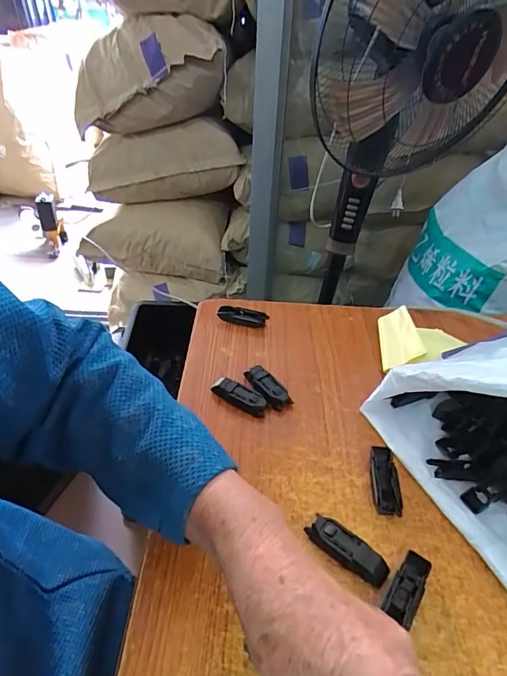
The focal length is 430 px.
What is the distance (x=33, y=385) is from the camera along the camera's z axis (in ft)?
0.93

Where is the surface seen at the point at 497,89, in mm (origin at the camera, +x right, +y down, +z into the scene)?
(405, -412, 718)

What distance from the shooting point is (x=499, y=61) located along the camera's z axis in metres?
0.64

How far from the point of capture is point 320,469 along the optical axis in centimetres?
40.5

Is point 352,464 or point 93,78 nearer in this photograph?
point 352,464

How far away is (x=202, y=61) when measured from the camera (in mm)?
975

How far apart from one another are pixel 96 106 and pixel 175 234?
14.86 inches

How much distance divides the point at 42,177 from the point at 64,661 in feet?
7.27

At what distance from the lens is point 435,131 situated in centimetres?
72.0

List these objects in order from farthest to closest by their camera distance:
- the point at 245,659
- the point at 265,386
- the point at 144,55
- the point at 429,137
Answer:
the point at 144,55 > the point at 429,137 > the point at 265,386 > the point at 245,659

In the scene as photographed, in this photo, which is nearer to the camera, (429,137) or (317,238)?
(429,137)

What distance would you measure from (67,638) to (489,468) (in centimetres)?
38.1

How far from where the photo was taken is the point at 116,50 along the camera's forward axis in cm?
106.9

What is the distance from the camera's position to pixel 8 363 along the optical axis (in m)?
0.27

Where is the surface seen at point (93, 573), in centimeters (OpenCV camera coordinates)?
(-14.8, 21.8, 40.0)

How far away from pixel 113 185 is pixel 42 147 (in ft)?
4.49

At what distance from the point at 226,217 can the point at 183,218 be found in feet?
0.49

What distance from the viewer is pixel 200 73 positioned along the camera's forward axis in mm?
986

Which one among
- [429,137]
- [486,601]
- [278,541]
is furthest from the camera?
[429,137]

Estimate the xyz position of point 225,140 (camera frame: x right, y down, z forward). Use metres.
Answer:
(-0.077, -0.536, 1.175)

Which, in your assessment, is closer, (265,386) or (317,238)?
(265,386)

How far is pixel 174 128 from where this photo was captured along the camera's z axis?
109.6 centimetres

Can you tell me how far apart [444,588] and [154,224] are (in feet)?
3.87
